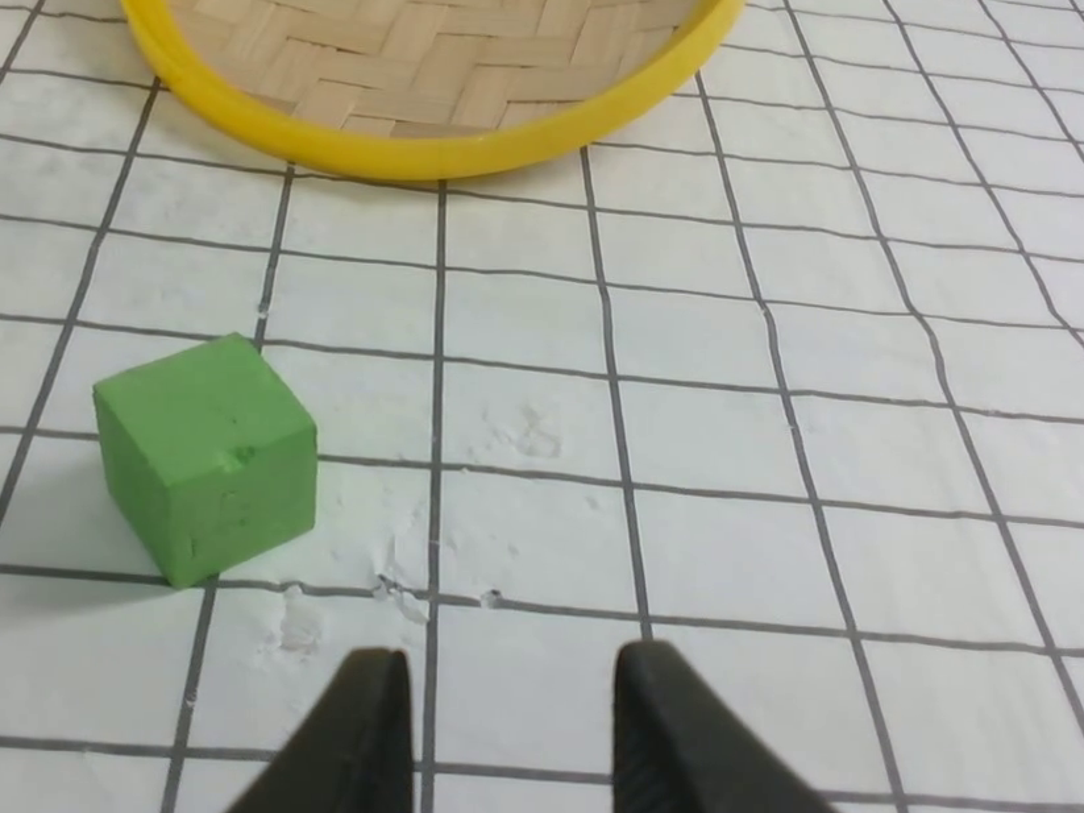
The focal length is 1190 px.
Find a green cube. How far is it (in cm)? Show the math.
Location: (206, 424)
Edges: (166, 359), (257, 553)
Span in the image = sqrt((257 - 166)^2 + (553 - 359)^2) = 214 px
Physical span ≈ 4.6 cm
Distance = focal length * physical span / span in the image = 1190 * 4.6 / 214 = 25.6 cm
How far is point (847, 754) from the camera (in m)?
0.25
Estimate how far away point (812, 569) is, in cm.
28.2
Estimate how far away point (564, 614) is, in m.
0.26
